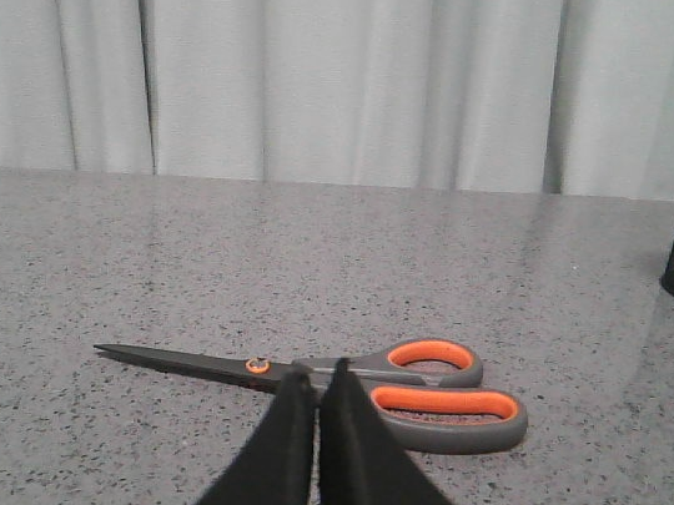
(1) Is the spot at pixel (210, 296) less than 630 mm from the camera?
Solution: Yes.
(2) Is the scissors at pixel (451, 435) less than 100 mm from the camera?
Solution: No.
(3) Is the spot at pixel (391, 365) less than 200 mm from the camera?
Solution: No.
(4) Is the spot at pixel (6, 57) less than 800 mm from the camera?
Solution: Yes.
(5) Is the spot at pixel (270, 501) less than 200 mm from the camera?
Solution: Yes.
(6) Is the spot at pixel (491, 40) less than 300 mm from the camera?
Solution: No.
